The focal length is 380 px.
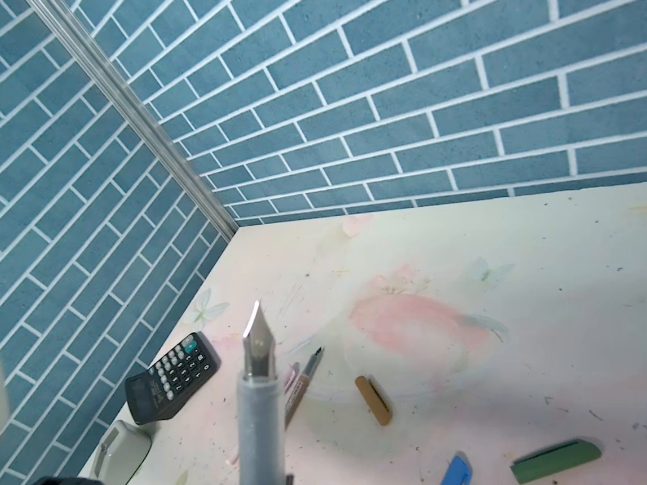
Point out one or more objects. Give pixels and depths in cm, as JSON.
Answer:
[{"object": "worktop", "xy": [585, 302], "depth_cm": 39.1}]

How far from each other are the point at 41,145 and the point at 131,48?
0.211 metres

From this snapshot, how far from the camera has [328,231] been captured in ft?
2.170

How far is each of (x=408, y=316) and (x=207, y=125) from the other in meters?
0.461

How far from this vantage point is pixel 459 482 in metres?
0.316

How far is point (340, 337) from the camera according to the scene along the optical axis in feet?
1.609

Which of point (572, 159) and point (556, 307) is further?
point (572, 159)

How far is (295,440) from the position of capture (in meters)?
0.415

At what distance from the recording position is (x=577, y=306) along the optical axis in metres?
0.392

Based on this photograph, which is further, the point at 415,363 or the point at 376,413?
the point at 415,363

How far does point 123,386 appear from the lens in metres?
0.666

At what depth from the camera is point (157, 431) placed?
0.523 metres

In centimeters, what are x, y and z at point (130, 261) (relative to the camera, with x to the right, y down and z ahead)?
(-37.8, 3.4, 69.6)

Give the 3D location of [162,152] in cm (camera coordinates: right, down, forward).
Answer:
(-32.5, -16.7, 74.8)

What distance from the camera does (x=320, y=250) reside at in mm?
636

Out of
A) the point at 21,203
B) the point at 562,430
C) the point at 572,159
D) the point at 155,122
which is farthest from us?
the point at 155,122

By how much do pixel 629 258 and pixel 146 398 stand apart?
0.611 meters

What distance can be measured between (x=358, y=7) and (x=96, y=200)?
0.515 meters
